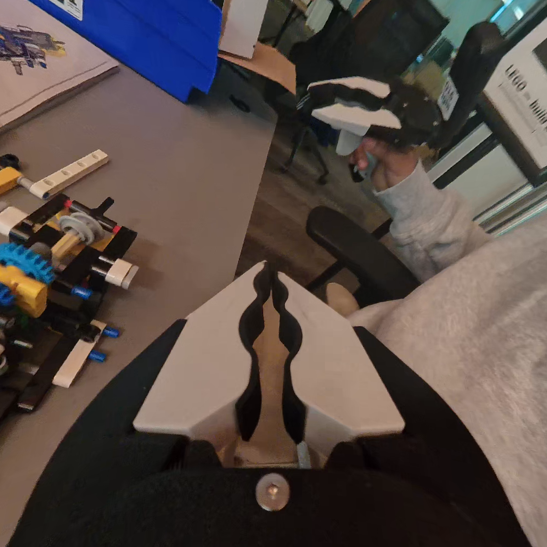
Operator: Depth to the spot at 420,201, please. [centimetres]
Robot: Maybe 39.4 cm.
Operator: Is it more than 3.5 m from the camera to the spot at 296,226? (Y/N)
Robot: N
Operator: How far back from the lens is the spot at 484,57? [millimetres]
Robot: 288 mm.
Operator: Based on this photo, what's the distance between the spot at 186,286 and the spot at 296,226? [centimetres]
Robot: About 153.5 cm apart.
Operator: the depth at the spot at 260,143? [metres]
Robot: It's 0.428 m away.
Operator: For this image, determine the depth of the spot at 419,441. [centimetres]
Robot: Somewhere near 5.8 cm.
